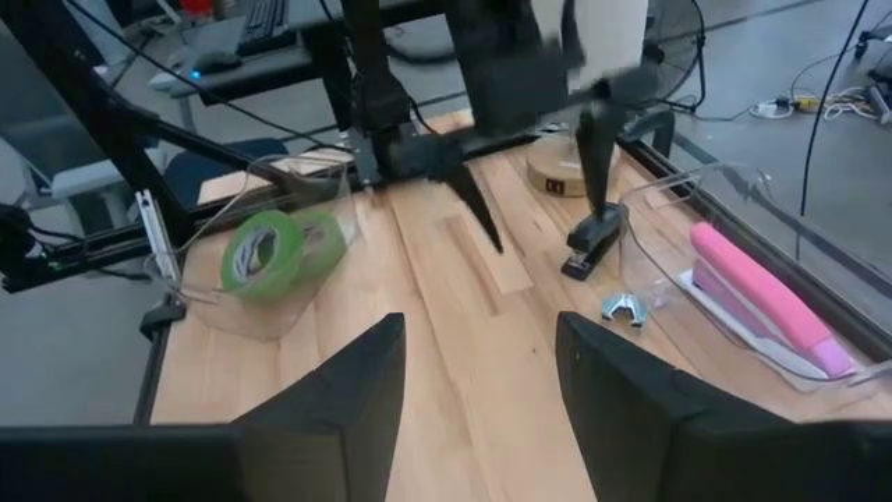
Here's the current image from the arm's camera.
<question>As the wrist camera sees it, which direction, right or left, takes the gripper away from contact with the remover at (x=623, y=307)?</question>
<answer>left</answer>
<question>Along the camera's left-right direction, which way would the pink stapler at (x=767, y=301) have to move to get farther from the remover at (x=623, y=307): left or right?</question>
<answer>right</answer>
